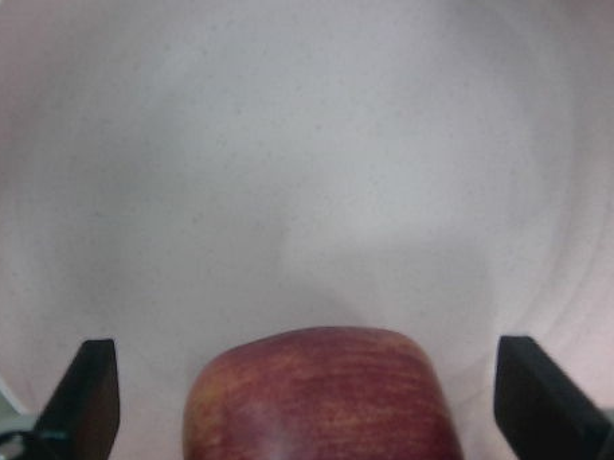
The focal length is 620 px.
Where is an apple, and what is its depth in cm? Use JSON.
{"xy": [323, 441], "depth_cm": 11.5}
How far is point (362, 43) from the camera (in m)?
0.15
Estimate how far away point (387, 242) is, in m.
0.18
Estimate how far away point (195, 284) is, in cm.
18.1
